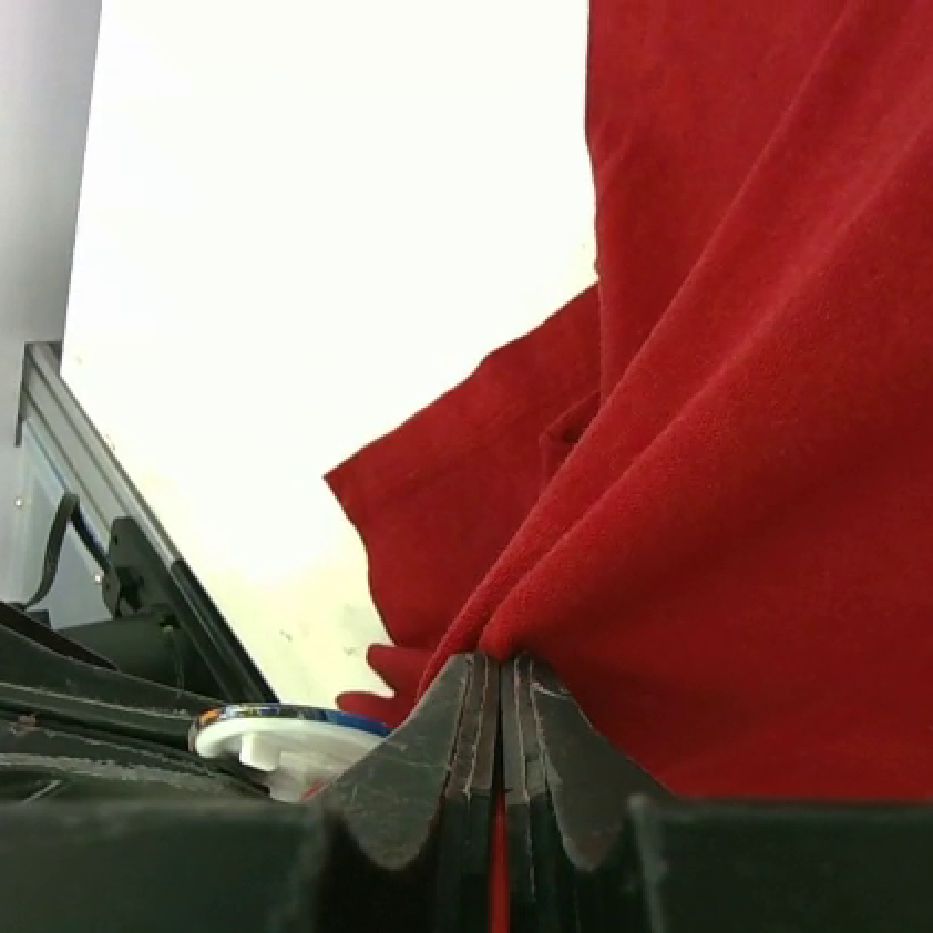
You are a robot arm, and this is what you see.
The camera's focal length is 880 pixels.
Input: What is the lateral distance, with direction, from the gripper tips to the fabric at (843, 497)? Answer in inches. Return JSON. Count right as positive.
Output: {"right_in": 2.5}
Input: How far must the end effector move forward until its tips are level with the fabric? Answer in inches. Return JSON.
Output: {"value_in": 0.9}
